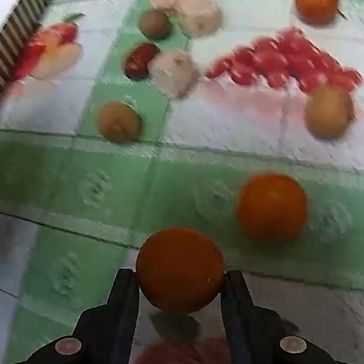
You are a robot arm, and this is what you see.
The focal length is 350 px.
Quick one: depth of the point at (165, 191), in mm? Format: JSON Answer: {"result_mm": 184}
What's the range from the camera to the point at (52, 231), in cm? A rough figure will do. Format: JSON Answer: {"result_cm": 19}
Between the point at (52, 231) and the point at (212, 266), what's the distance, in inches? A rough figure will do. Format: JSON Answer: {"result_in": 5}
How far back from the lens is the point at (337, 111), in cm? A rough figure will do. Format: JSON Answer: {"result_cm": 16}
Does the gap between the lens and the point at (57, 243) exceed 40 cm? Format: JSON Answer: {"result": false}
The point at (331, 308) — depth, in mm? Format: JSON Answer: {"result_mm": 142}
